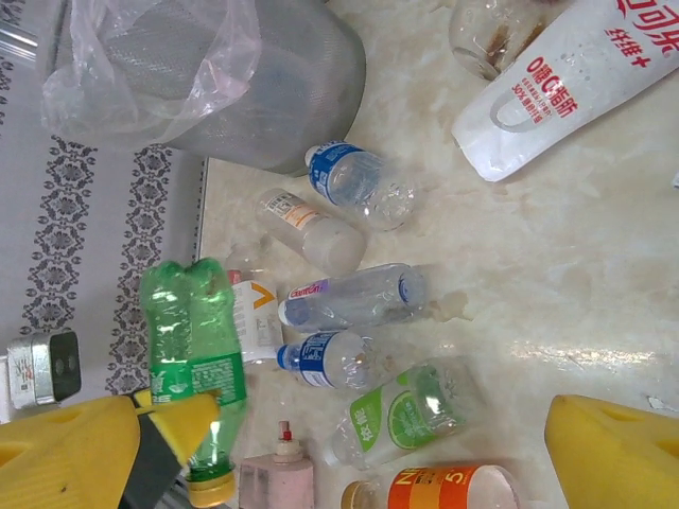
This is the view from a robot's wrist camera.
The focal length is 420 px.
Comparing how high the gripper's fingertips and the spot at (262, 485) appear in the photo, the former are higher.
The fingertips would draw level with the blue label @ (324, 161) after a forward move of 36.3 centimeters.
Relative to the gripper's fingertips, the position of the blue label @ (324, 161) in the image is higher.
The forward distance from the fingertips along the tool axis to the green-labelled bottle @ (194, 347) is 14.5 centimeters.
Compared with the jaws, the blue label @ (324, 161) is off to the left.
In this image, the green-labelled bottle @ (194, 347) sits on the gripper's left.
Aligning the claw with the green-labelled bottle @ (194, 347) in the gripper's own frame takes 9.2 centimeters to the left and 9.2 centimeters down.
